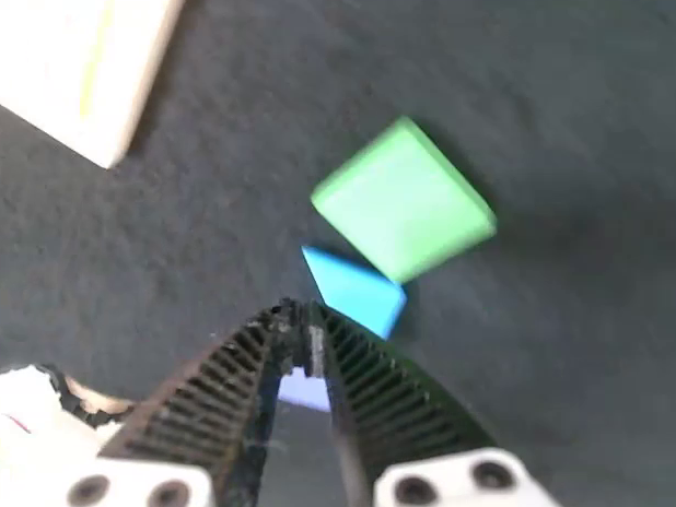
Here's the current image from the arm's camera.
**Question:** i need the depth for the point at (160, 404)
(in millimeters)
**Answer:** 93 mm.

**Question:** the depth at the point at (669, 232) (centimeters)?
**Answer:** Maybe 13.9 cm.

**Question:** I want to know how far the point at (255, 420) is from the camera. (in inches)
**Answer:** I'd say 3.8 in.

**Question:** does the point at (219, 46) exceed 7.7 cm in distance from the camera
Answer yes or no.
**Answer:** yes

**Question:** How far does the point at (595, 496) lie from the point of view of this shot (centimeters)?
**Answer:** 22.1 cm.

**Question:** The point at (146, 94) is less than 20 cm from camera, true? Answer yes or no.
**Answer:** yes

